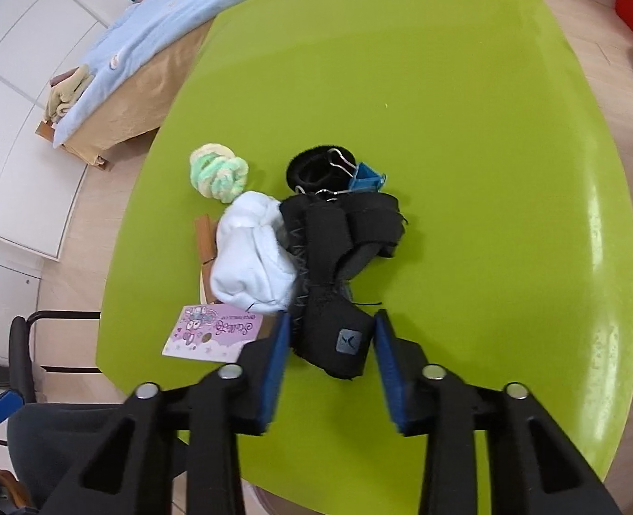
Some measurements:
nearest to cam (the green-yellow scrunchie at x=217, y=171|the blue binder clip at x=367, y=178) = blue binder clip
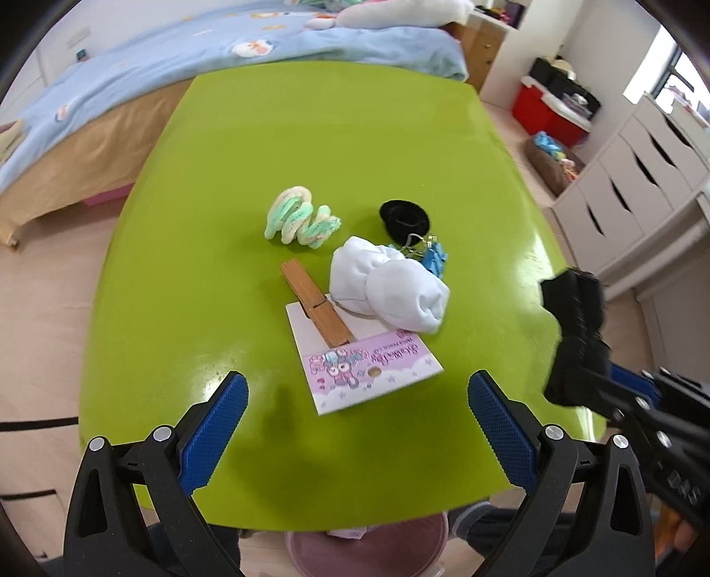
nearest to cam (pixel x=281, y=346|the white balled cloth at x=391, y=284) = white balled cloth at x=391, y=284
